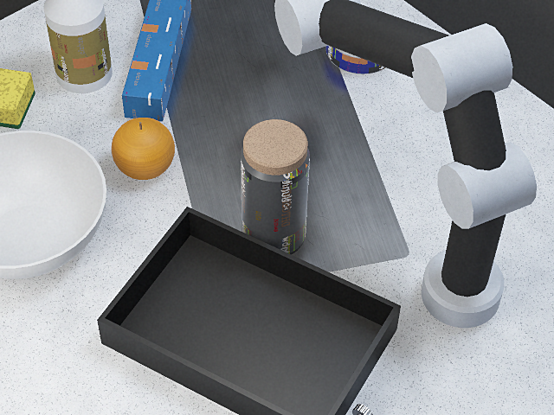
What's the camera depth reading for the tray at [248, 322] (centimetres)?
121 cm
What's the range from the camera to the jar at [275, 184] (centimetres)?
116 cm
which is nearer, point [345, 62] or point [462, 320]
Point [462, 320]
